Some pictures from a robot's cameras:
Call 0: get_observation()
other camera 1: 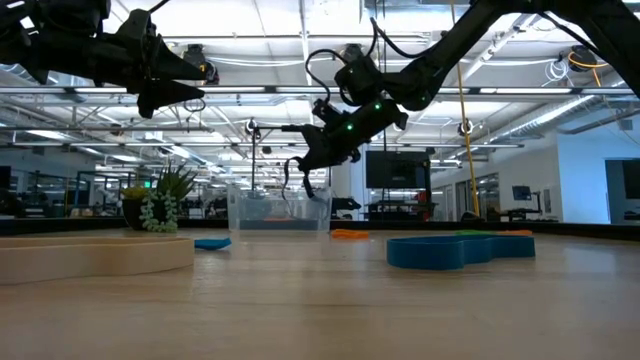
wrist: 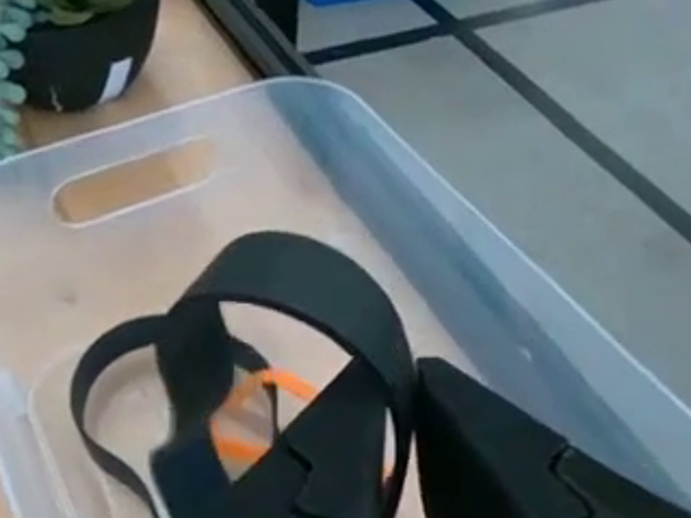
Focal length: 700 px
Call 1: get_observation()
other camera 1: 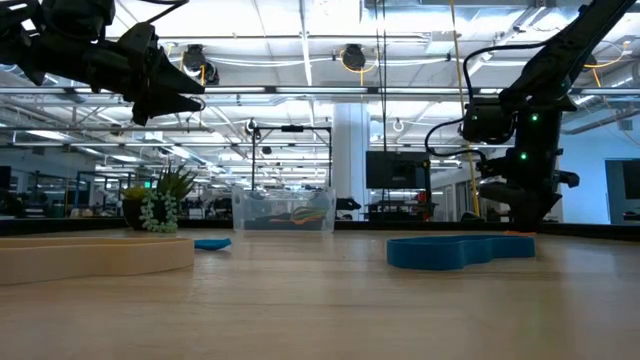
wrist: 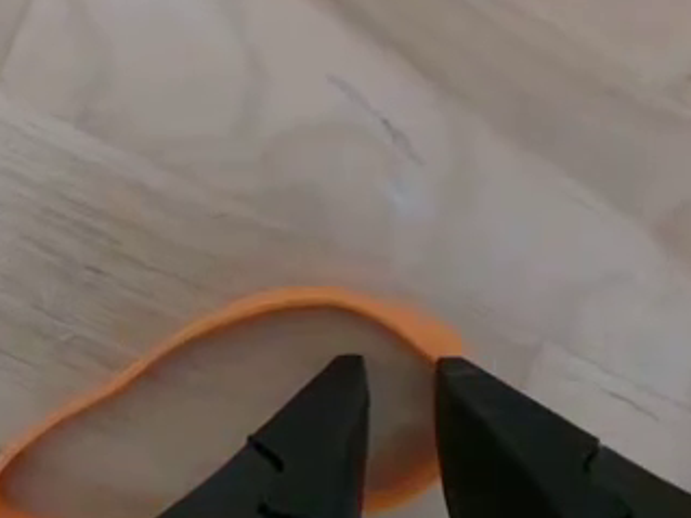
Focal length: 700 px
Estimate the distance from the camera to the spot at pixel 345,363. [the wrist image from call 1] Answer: 9.5 cm.
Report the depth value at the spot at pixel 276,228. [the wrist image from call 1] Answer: 8.9 cm.
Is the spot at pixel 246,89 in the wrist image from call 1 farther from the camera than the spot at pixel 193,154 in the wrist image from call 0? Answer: No.
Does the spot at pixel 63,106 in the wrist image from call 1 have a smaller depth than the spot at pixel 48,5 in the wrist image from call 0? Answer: Yes.
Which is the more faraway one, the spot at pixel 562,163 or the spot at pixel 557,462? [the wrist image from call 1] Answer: The spot at pixel 562,163.
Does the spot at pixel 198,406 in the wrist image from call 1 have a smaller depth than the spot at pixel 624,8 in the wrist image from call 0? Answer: Yes.
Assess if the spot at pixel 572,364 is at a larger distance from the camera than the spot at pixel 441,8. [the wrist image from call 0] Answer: No.
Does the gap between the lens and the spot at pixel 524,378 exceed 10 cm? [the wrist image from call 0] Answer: Yes.
